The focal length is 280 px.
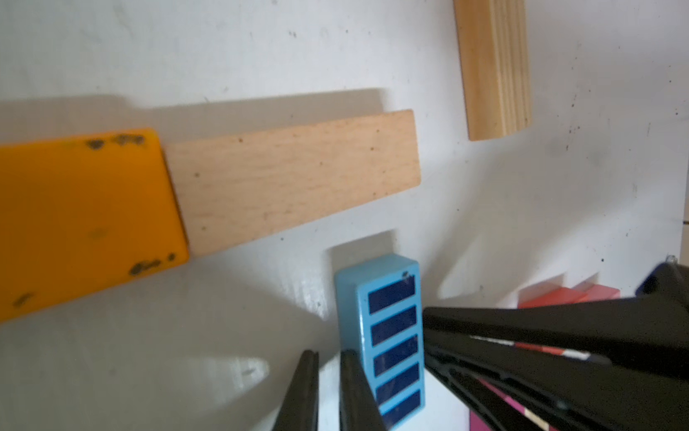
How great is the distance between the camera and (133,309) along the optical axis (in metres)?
0.067

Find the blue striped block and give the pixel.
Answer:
(390,338)

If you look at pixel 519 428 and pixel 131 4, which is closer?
pixel 131 4

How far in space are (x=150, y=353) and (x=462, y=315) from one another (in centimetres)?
10.7

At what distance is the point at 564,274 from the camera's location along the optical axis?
0.657ft

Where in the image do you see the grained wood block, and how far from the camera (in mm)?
(492, 53), 111 mm

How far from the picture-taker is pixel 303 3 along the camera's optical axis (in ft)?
0.262

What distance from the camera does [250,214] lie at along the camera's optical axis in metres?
0.068

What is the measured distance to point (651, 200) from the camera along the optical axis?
29.6 cm

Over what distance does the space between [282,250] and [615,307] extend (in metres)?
0.125

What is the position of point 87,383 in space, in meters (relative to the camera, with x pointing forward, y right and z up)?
(0.064, -0.061, -0.037)

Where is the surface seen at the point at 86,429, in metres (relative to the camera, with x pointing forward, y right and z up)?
(0.065, -0.062, -0.048)

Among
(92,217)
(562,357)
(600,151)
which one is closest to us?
(92,217)

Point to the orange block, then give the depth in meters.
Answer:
(54,226), 0.049 meters

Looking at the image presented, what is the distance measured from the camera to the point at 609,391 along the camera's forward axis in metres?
0.088

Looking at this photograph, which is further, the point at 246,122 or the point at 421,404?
the point at 421,404

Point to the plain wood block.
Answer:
(296, 179)

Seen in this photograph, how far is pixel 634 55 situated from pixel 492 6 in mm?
221

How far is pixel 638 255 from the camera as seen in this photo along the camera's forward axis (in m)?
0.290

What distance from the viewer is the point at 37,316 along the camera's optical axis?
2.28 inches
